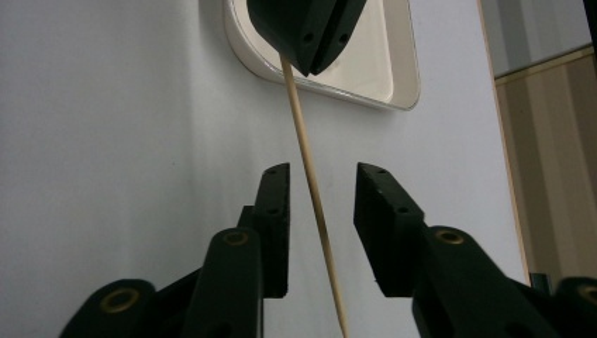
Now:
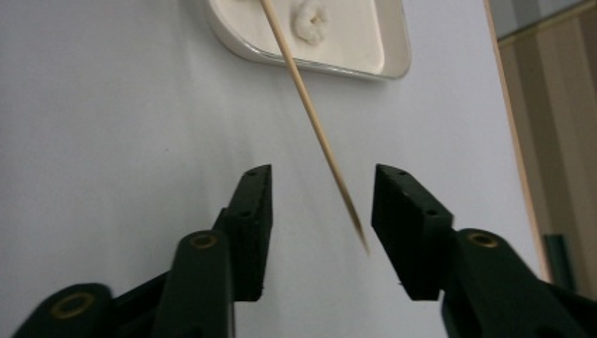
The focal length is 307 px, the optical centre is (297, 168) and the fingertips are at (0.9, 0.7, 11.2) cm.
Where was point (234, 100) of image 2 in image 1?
[246, 116]
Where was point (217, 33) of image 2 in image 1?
[236, 48]
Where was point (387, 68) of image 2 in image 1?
[396, 98]
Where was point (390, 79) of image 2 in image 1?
[398, 109]
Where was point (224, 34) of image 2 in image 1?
[244, 51]
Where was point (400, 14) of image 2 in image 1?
[412, 50]
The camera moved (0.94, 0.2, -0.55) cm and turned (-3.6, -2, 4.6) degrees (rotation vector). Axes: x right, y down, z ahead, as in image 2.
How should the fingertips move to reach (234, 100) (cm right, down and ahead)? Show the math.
Same point in image 1: (246, 116)
Lens distortion: small
With the camera's turn undone = (246, 116) rotated by (3.6, 2, -4.6) degrees = (252, 100)
Shift in x = 252 - 234 = 18 px
Pixels from centre = 252 - 297 = -45 px
Depth = (focal length * move right - pixels from centre * move ahead) / shift = (307 * 0.94 - (-45) * (-0.55)) / 18 = (288.58 - 24.75) / 18 = 263.83 / 18 = 14.7 cm
Right of the camera = (x - centre x) * depth / focal length = (234 - 297) * 14.7 / 307 = -3.0 cm
Down from the camera = (y - centre y) * depth / focal length = (100 - 168) * 14.7 / 307 = -3.3 cm
From the fingertips = (right, down, depth) - fingertips = (-3.0, -3.3, 14.7) - (0.9, 0.7, 11.2) = (-3.9, -4.0, 3.5) cm
Would closing now pinch that exact spot? no
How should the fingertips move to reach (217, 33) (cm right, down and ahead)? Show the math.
Same point in image 1: (236, 48)
Lens distortion: small
With the camera's turn undone = (236, 48) rotated by (3.6, 2, -4.6) degrees = (235, 31)
Shift in x = 235 - 217 = 18 px
Pixels from centre = 235 - 297 = -62 px
Depth = (focal length * move right - pixels from centre * move ahead) / shift = (307 * 0.94 - (-62) * (-0.55)) / 18 = (288.58 - 34.1) / 18 = 254.48 / 18 = 14.1 cm
Right of the camera = (x - centre x) * depth / focal length = (217 - 297) * 14.1 / 307 = -3.7 cm
Down from the camera = (y - centre y) * depth / focal length = (33 - 168) * 14.1 / 307 = -6.2 cm
From the fingertips = (right, down, depth) - fingertips = (-3.7, -6.2, 14.1) - (0.9, 0.7, 11.2) = (-4.6, -6.9, 2.9) cm
Would closing now pinch that exact spot? no
